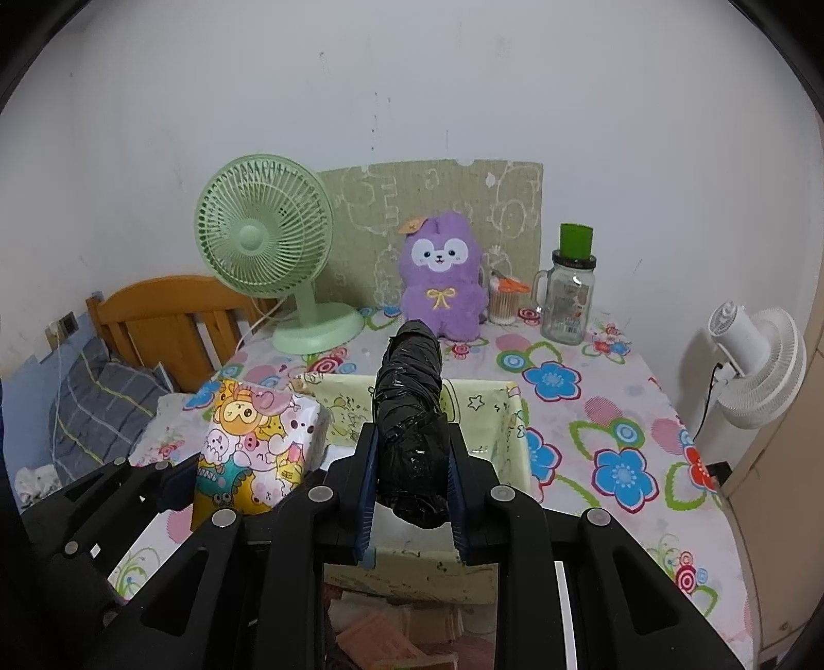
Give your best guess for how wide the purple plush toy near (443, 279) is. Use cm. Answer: 12.6 cm.
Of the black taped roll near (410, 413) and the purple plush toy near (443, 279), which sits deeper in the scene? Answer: The purple plush toy.
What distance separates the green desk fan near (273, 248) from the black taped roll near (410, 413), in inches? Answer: 14.1 in.
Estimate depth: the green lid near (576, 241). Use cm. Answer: 39.5 cm.
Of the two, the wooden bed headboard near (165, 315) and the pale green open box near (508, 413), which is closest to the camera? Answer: The pale green open box.
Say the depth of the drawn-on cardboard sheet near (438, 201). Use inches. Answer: 20.6 in.
